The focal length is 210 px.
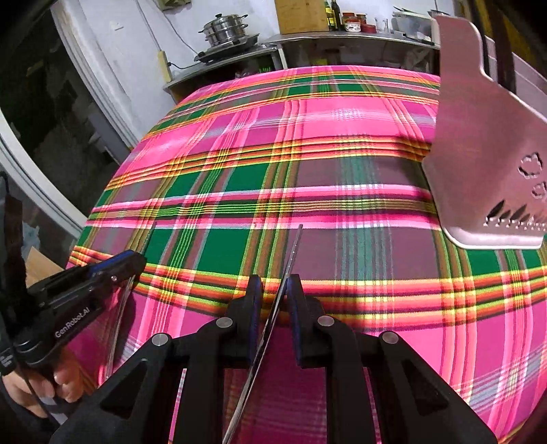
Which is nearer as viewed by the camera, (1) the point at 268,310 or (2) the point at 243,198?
(1) the point at 268,310

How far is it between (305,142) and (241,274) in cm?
14.3

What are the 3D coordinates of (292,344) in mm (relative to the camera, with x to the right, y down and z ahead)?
(11, 66, 108)

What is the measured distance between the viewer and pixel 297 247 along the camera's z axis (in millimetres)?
141

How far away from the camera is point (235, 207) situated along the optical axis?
0.176 metres

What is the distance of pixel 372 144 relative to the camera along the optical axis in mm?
175

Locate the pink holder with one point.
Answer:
[485, 147]

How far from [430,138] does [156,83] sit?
4.586ft

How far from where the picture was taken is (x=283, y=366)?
3.99 inches

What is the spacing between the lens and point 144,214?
0.688ft

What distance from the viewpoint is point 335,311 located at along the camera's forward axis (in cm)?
11.2

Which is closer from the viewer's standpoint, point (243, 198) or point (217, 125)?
point (243, 198)

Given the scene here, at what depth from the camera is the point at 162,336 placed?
66 millimetres

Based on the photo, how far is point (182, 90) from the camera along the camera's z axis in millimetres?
1087

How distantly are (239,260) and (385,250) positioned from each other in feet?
0.330

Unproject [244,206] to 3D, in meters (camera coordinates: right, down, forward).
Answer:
(-0.023, -0.020, 0.174)

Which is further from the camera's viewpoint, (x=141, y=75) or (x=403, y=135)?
(x=141, y=75)

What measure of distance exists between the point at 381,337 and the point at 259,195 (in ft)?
0.462
